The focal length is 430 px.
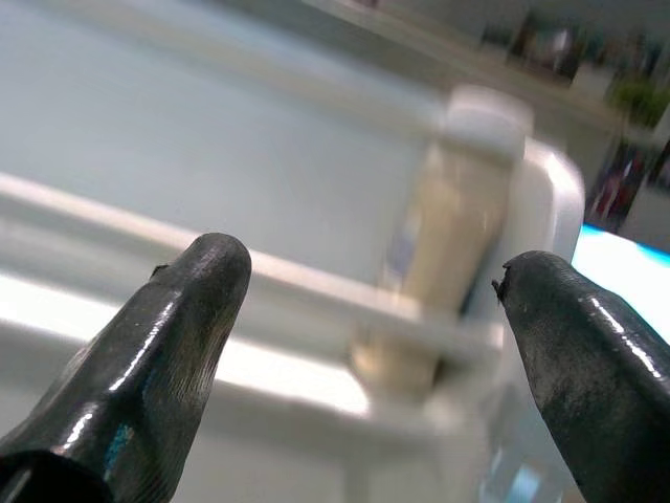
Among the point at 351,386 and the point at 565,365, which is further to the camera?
the point at 351,386

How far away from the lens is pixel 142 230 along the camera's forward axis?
148 mm

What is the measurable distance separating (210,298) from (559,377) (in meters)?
0.065

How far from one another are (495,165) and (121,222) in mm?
139

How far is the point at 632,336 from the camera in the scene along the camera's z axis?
0.065 meters

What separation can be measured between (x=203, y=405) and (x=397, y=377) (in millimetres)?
108

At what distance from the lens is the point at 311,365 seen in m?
0.173

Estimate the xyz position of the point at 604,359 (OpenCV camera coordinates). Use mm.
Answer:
(42, 18, 66)

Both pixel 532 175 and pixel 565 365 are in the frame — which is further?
pixel 532 175

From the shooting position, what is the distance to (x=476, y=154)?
0.165 m

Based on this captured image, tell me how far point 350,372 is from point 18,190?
0.450 feet

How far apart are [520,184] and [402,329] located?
73 mm

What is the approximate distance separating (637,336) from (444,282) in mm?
102

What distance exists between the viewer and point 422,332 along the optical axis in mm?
166

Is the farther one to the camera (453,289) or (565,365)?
(453,289)

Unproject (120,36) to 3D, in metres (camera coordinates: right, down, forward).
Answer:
(-0.099, -0.098, 0.197)

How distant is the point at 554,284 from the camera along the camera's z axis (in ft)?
0.269

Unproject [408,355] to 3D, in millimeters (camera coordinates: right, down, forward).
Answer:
(30, 44, 170)

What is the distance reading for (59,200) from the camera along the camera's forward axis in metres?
0.145

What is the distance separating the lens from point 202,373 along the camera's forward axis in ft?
0.250

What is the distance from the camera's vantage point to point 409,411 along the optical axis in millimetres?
170
